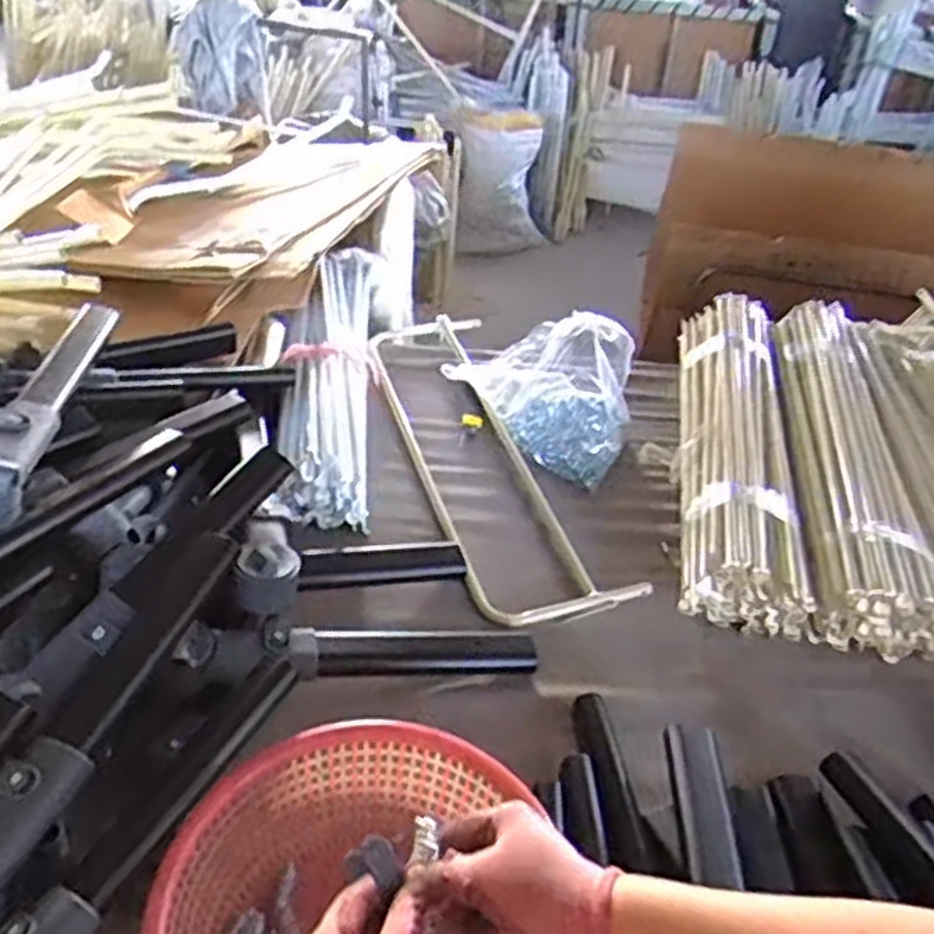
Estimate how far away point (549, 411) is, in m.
1.183
